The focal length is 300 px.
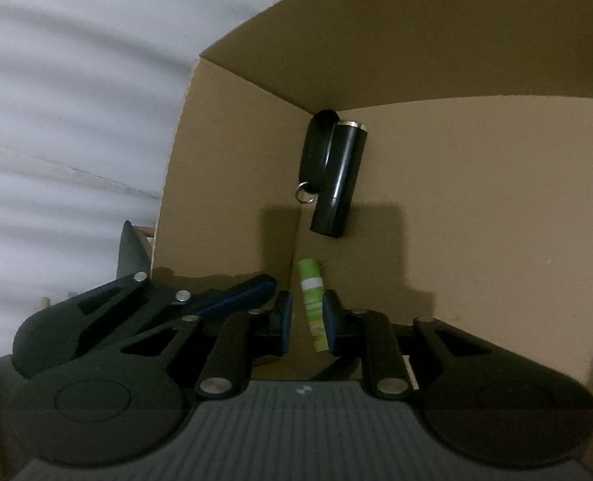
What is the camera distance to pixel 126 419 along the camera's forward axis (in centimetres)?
4.3

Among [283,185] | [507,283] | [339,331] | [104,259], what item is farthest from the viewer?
[104,259]

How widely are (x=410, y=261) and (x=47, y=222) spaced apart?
1.060m

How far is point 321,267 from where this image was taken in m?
0.226

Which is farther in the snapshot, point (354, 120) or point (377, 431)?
point (354, 120)

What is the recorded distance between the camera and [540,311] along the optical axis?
11.8 centimetres

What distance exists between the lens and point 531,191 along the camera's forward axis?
0.413ft

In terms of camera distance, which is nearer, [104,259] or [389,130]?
[389,130]

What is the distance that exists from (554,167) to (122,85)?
3.661 feet

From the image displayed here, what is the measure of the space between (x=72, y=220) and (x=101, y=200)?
0.415 feet

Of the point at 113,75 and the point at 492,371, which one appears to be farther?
the point at 113,75

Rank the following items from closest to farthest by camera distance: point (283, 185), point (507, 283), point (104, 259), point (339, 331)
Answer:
point (339, 331)
point (507, 283)
point (283, 185)
point (104, 259)

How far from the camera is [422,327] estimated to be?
81 millimetres

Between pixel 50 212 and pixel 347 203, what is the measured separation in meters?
1.000

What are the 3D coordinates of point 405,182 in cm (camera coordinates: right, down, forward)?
(7.1, -3.7, 18.2)

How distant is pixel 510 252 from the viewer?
0.440 feet

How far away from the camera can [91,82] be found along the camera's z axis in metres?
0.711

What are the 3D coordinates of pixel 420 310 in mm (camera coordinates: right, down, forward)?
(76, 44, 169)

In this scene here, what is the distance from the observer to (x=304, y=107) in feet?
0.712

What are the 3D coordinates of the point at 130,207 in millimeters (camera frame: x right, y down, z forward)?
(-581, -111, 927)

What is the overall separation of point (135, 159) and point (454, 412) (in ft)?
3.568

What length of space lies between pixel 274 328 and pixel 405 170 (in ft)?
0.458

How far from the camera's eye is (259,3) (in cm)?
92.3
